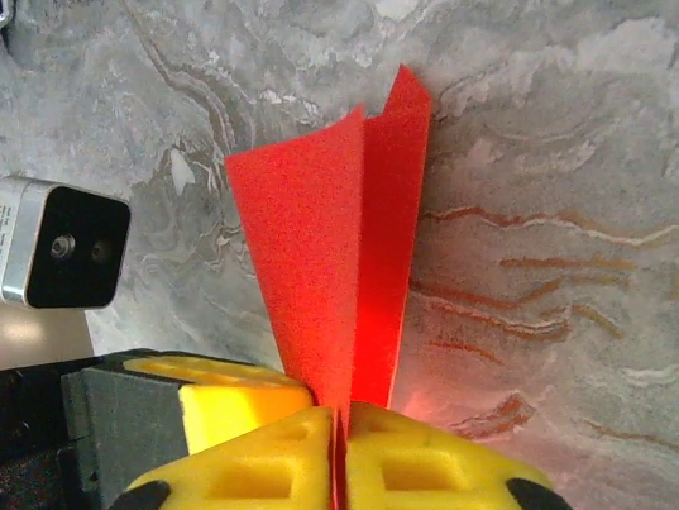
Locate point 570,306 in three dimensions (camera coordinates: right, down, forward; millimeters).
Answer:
(39, 9, 84)

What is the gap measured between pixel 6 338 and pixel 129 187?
0.112m

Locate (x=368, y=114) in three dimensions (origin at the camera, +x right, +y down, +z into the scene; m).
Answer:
(0.006, -0.031, 0.109)

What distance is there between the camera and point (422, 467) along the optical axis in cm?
7.3

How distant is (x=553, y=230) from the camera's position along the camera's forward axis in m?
0.083

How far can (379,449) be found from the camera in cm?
7.3

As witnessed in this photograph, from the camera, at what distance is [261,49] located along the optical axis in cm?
13.3

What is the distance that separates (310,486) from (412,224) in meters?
0.058

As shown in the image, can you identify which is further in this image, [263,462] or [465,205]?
[465,205]

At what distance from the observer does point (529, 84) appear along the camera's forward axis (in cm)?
7.9

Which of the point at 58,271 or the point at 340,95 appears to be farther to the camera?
the point at 58,271

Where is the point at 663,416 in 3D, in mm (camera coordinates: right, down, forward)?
(51, 25, 78)

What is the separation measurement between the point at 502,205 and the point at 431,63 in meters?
0.030

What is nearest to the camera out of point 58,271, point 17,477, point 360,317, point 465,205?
point 465,205

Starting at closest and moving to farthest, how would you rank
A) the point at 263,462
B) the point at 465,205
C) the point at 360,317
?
the point at 263,462 < the point at 465,205 < the point at 360,317

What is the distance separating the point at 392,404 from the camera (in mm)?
130

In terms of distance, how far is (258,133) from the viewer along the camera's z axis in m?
0.145

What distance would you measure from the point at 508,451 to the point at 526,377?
19 mm

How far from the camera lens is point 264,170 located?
136 millimetres

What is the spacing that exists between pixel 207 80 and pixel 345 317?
9.7cm

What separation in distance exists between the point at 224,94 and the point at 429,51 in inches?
3.26

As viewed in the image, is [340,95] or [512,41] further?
[340,95]

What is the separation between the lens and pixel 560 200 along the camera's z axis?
81 millimetres
